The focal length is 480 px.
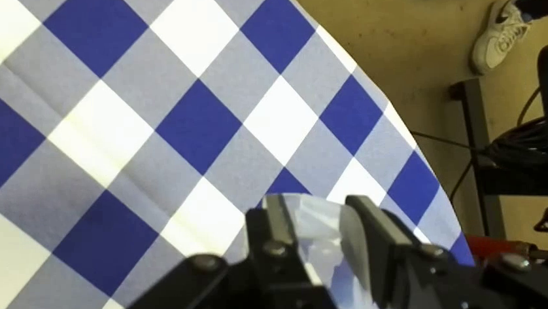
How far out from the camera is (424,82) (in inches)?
59.08

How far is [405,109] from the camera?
1.459 metres

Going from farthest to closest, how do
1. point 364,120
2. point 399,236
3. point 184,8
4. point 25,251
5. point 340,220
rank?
point 364,120, point 184,8, point 25,251, point 340,220, point 399,236

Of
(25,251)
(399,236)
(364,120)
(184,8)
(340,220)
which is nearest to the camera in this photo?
(399,236)

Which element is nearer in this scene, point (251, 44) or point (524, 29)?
point (251, 44)

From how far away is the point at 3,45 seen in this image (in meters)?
0.242

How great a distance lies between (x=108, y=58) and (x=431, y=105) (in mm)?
1366

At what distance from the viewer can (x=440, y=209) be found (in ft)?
1.292

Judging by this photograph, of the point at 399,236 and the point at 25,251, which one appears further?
the point at 25,251

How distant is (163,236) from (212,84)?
0.099m

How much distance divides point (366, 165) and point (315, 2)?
1.042 metres

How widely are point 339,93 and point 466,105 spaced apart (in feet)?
4.191

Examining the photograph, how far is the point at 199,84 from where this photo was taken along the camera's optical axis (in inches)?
11.71

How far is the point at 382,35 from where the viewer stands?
1.427 metres

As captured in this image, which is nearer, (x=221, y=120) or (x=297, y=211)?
(x=297, y=211)

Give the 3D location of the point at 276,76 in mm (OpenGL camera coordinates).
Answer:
(1, 52, -326)

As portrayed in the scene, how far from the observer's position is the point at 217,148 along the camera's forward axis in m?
0.300

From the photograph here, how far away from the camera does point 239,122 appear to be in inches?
12.16

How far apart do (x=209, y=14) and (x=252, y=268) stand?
219mm

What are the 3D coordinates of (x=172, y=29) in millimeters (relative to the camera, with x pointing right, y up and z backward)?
(-62, 76, -291)

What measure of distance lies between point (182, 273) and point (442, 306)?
0.057m

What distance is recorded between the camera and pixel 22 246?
237 millimetres

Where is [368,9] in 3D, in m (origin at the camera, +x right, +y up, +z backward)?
(0.263, 0.408, -1.406)
